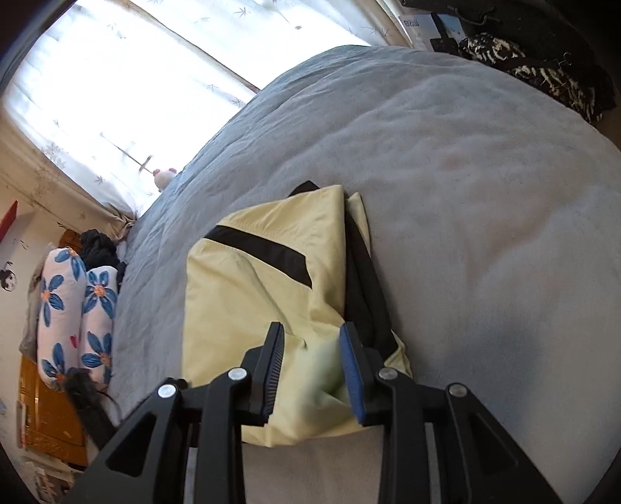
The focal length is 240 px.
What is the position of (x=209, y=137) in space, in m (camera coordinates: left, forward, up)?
(0.545, 1.041, 0.694)

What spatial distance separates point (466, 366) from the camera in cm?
14.3

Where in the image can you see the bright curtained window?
(117, 78)

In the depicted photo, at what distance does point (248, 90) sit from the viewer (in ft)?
2.858

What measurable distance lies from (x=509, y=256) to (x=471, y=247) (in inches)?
1.53

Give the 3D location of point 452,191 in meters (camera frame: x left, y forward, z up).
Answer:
(-0.150, 0.210, 0.080)

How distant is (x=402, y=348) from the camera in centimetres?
18.1

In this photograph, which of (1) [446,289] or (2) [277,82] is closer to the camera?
(1) [446,289]

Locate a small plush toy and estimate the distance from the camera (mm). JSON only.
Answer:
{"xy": [163, 176], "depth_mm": 1121}

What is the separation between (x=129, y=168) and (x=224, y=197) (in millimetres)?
1137

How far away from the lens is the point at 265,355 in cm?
9.0

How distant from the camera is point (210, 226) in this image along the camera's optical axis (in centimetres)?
49.4

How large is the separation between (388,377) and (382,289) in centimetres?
15.0

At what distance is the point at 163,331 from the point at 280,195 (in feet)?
1.285

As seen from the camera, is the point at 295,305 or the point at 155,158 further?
the point at 155,158

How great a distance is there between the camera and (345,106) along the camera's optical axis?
400 millimetres

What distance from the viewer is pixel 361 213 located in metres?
0.267

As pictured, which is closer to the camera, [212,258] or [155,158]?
[212,258]

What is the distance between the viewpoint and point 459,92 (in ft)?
0.809
